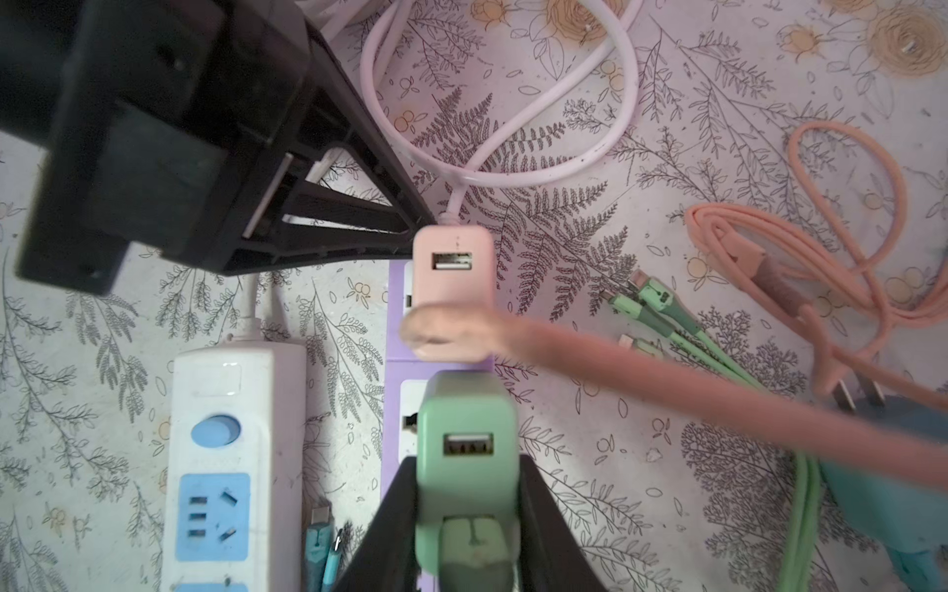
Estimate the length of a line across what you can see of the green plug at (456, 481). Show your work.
Real size ≈ 2.3 cm
Opposite edges: (416, 481), (518, 481)
Size in the image = 518 - 416 = 102 px
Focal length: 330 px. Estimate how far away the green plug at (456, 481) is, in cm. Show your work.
Distance = focal length × real size / size in the image = 330 × 2.3 / 102 = 7.4 cm
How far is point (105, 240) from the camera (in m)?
0.067
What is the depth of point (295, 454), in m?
0.165
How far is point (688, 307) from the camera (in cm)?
17.1
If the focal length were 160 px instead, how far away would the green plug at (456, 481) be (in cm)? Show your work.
Distance = focal length × real size / size in the image = 160 × 2.3 / 102 = 3.6 cm
